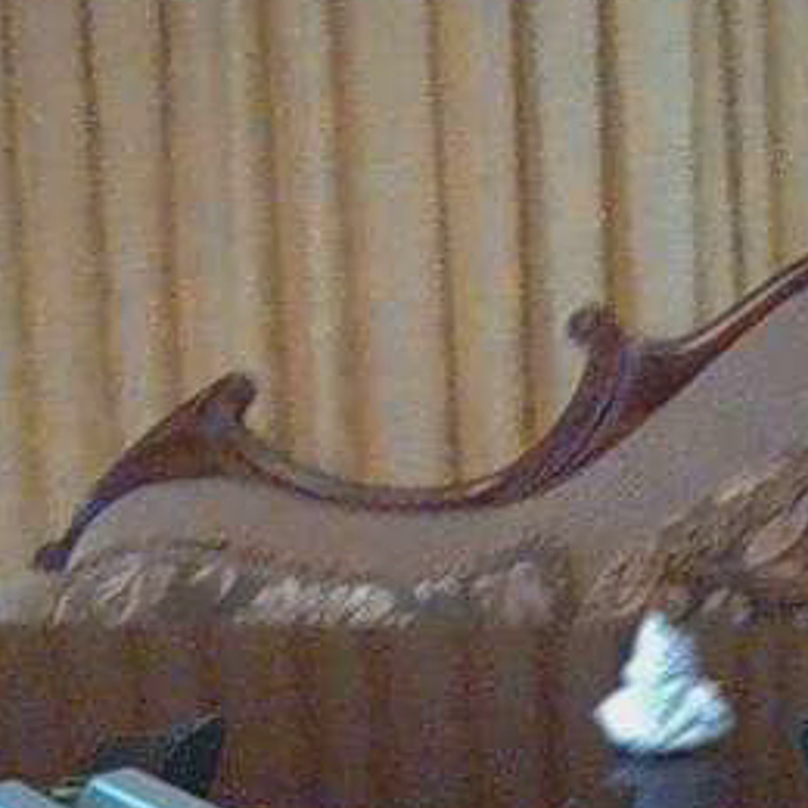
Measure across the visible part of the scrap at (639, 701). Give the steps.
True size: about 4.5 cm
Endpoints: (597, 725), (701, 667)
Size in pixels = sqrt((701 - 597)^2 + (725 - 667)^2) = 119 px
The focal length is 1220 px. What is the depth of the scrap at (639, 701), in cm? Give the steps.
Depth = focal length * true size / size in pixels = 1220 * 4.5 / 119 = 46.1 cm
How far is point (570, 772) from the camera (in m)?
0.434
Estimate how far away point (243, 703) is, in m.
0.522
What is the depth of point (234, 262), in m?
2.395
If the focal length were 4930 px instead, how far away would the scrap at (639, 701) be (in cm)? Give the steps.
Depth = focal length * true size / size in pixels = 4930 * 4.5 / 119 = 186.4 cm
